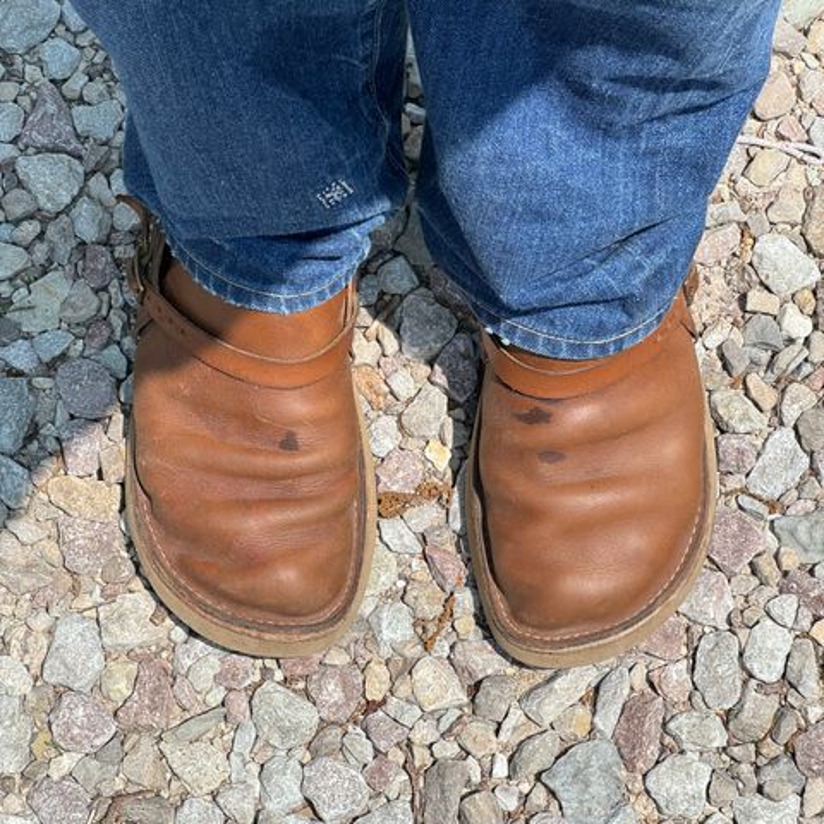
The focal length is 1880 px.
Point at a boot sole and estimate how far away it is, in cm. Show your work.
Position in the image: (627, 627)
Edges: (483, 603), (706, 551)
Size in pixels = sqrt((706 - 483)^2 + (603 - 551)^2) = 229 px
True size ≈ 10.7 cm
Depth = focal length * true size / size in pixels = 1880 * 10.7 / 229 = 87.8 cm
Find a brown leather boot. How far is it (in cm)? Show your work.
Position in the image: (248, 460)
Edges: (131, 196), (292, 653)
Size in pixels = sqrt((292 - 131)^2 + (653 - 196)^2) = 485 px
True size ≈ 22.4 cm
Depth = focal length * true size / size in pixels = 1880 * 22.4 / 485 = 86.8 cm
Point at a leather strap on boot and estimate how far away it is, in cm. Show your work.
Position in the image: (208, 342)
Edges: (129, 266), (321, 378)
Size in pixels = sqrt((321 - 129)^2 + (378 - 266)^2) = 222 px
True size ≈ 10.1 cm
Depth = focal length * true size / size in pixels = 1880 * 10.1 / 222 = 85.5 cm
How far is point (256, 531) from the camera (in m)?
0.865
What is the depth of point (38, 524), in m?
0.924
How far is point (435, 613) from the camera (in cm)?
91.0
